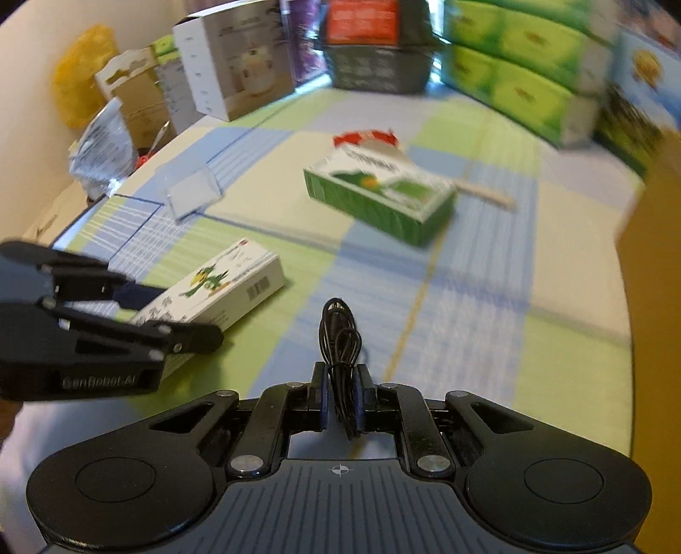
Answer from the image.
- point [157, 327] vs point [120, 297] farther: point [120, 297]
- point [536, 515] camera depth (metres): 0.037
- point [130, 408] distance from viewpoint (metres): 0.171
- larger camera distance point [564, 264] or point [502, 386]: point [564, 264]
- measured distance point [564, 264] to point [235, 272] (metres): 0.242
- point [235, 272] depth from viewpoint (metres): 0.194
